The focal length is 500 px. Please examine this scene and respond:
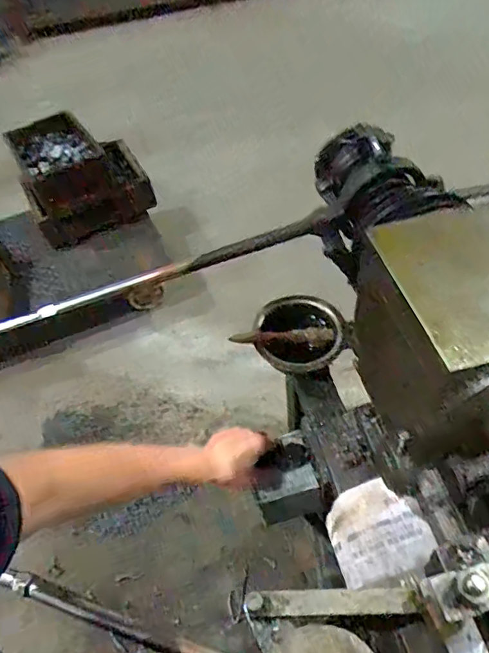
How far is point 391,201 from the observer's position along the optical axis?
0.641m

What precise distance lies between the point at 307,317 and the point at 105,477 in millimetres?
367

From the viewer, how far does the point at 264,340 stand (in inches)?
28.60

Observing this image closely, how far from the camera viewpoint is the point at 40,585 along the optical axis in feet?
1.481

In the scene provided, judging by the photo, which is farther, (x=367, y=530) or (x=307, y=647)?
(x=367, y=530)

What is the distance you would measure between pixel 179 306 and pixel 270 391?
536mm

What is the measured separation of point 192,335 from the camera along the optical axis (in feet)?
5.724

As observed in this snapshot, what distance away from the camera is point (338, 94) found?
0.529 m

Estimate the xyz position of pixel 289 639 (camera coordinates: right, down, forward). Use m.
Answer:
(0.035, 0.241, 0.386)

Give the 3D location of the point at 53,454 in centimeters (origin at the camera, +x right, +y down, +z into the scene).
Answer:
(-18.2, 12.3, 47.7)

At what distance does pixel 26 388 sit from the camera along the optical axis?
5.453ft

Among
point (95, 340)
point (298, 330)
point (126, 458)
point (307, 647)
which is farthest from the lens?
point (95, 340)

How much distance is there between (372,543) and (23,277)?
1334 mm

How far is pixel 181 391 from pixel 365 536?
3.628 ft

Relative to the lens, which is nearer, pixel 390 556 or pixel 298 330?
pixel 390 556

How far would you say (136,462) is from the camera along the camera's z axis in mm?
528

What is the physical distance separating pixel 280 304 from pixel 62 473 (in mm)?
391

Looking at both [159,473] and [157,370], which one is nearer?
[159,473]

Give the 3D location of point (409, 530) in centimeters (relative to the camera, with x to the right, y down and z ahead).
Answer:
(18.3, 22.6, 55.4)

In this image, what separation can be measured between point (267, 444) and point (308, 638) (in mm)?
281

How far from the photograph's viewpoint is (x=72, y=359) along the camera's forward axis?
168.9 cm

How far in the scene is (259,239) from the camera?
611 millimetres

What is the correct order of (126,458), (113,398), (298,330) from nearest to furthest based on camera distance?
(126,458)
(298,330)
(113,398)
